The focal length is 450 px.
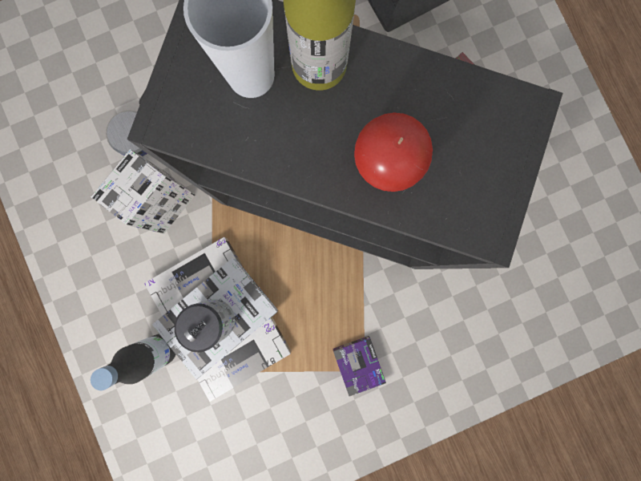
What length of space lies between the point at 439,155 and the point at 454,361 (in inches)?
20.75

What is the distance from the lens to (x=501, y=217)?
0.432m

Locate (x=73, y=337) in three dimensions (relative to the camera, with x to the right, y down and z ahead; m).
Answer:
(-0.466, 0.182, 0.839)

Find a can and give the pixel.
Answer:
(214,328)

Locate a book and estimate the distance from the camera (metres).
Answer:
(243, 307), 0.787 metres

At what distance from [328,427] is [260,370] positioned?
17.0 centimetres

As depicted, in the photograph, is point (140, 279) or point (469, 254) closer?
point (469, 254)

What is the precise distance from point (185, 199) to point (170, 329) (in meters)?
0.237

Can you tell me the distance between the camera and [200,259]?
821 millimetres

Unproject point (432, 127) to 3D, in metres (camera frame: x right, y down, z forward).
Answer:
(0.110, -0.112, 0.438)

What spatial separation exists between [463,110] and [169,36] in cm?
30.1

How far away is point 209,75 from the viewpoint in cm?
44.1

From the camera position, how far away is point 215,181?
0.639m

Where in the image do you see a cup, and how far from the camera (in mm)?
(233,30), 399 mm

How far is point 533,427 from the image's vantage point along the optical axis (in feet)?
4.930

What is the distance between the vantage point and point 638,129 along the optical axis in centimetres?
157.4

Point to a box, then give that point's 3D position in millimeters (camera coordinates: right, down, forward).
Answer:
(359, 365), at (71, 228, 809)

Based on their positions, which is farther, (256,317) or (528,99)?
(256,317)

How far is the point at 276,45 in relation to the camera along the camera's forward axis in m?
0.443

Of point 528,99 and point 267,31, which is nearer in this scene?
point 267,31

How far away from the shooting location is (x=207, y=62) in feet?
1.449
